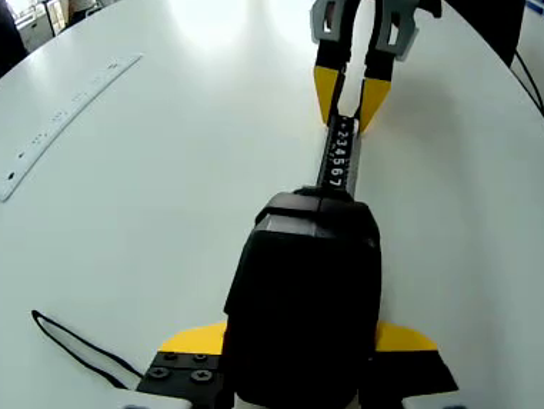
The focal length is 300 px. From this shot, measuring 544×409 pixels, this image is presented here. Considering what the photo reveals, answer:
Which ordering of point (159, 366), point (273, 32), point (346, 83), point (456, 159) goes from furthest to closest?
point (273, 32), point (346, 83), point (456, 159), point (159, 366)

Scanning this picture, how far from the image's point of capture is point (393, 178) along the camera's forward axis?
0.671ft

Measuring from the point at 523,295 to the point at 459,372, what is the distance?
71 mm

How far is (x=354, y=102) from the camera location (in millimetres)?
271

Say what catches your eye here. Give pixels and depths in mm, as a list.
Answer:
- tape measure (306,283): 80 mm

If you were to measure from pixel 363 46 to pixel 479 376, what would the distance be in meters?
0.403

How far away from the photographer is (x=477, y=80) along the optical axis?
0.990 ft

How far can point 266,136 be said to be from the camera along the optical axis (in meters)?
0.243

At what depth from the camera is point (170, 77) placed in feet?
1.089

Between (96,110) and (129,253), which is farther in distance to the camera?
(96,110)

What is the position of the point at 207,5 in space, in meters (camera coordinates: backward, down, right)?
(-0.584, -0.459, -0.165)

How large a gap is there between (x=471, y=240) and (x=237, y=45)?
378mm

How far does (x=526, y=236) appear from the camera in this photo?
16.0 centimetres

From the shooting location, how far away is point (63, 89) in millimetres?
369

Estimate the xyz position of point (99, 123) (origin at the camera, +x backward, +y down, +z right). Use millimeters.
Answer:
(-285, -85, -193)

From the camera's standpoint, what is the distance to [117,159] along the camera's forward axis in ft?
0.793

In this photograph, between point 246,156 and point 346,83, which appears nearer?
point 246,156

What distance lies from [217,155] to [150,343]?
14.7cm
